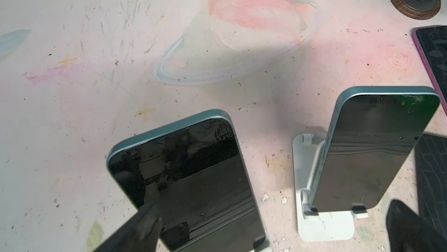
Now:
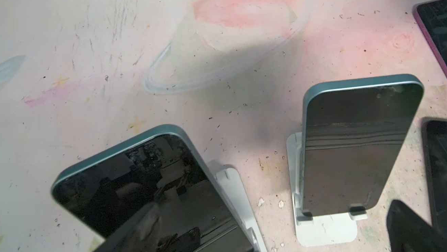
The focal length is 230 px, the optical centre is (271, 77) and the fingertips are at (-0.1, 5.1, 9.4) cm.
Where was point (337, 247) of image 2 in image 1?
[334, 244]
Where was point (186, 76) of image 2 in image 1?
[198, 69]
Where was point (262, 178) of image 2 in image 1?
[267, 175]
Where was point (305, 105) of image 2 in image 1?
[339, 105]
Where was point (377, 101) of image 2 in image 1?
[400, 108]
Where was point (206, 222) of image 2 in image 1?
[220, 205]
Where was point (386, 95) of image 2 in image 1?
[409, 103]
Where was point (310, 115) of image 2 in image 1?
[341, 114]
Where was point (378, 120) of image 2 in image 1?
[394, 127]
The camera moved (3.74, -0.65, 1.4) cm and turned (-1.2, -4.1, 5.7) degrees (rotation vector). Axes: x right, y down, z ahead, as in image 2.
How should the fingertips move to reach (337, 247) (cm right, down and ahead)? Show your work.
Same point in image 1: (334, 244)
Lens distortion: small
With the camera's turn undone = (334, 244) rotated by (1.2, 4.1, -5.7) degrees = (367, 233)
Parallax in x = 367 - 337 = 30 px
Pixels from centre = 367 - 271 = 96 px
Depth = (focal length * move right - pixels from centre * move ahead) / parallax = (230 * 3.74 - 96 * 1.4) / 30 = (860.2 - 134.4) / 30 = 725.8 / 30 = 24.2 cm
Right of the camera ~ 7.0 cm
Down from the camera ~ 16.6 cm
Offset = (right, down, depth) - fingertips = (7.0, 16.6, 24.2) - (-0.1, 5.1, 9.4) = (7.1, 11.5, 14.8) cm
Between the fingers? no
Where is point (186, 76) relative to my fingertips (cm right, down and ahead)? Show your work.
Same point in image 1: (198, 69)
Lens distortion: small
With the camera's turn undone = (198, 69) rotated by (1.2, 4.1, -5.7) degrees = (215, 71)
Parallax in x = 215 - 186 = 29 px
Pixels from centre = 215 - 271 = -56 px
Depth = (focal length * move right - pixels from centre * move ahead) / parallax = (230 * 3.74 - (-56) * 1.4) / 29 = (860.2 - (-78.4)) / 29 = 938.6 / 29 = 32.4 cm
Right of the camera = (x - centre x) * depth / focal length = (186 - 271) * 32.4 / 230 = -12.0 cm
Down from the camera = (y - centre y) * depth / focal length = (76 - 77) * 32.4 / 230 = -0.1 cm
Offset = (right, down, depth) - fingertips = (-12.0, -0.1, 32.4) - (-0.1, 5.1, 9.4) = (-11.9, -5.2, 23.0) cm
Between the fingers? no
